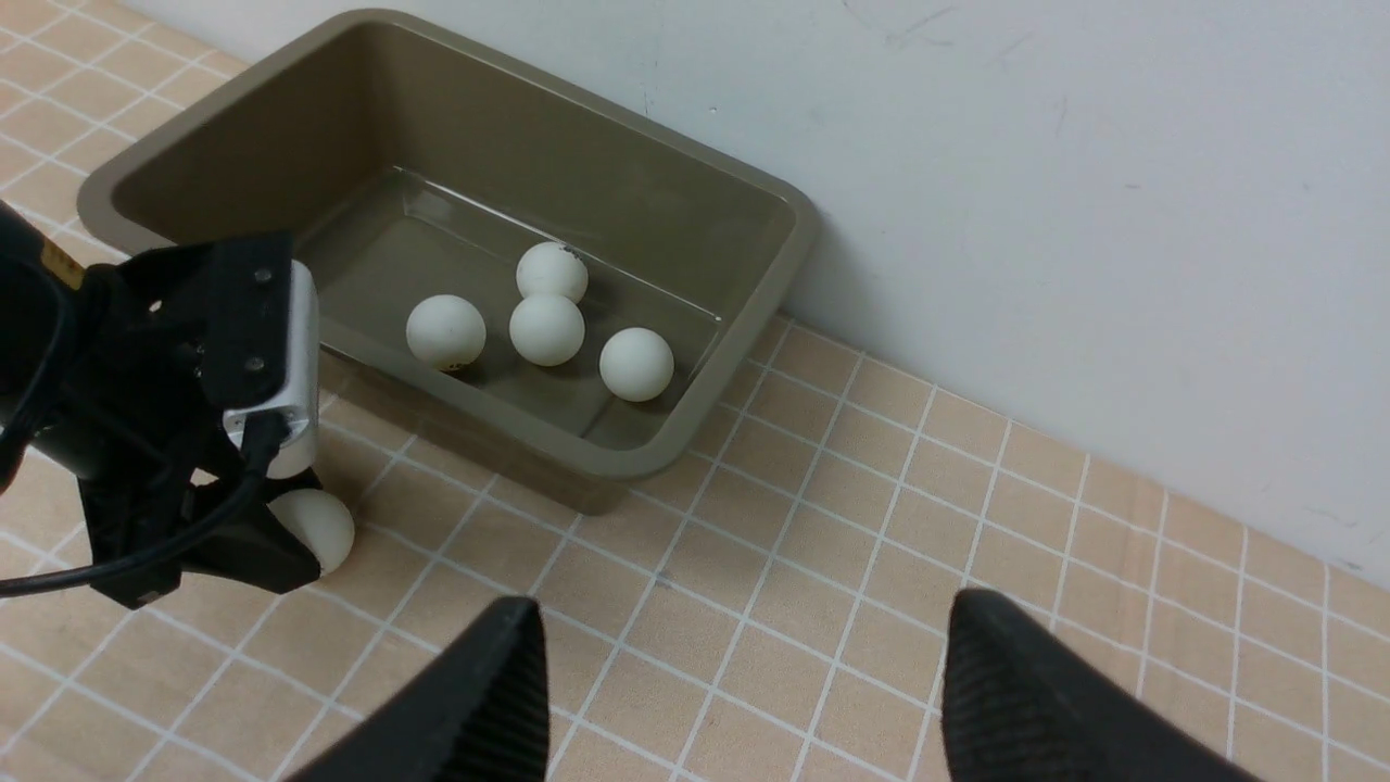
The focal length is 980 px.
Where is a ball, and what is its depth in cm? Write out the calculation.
Location: (634, 360)
Endpoints: (599, 364), (673, 364)
Apparent span = 673 − 599 = 74 px
Physical span ≈ 4.0 cm
Distance from the camera = focal length × physical span ÷ apparent span = 980 × 4.0 ÷ 74 = 53.0 cm
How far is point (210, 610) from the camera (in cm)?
43.3
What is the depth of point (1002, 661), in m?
0.098
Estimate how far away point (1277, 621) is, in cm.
53.3
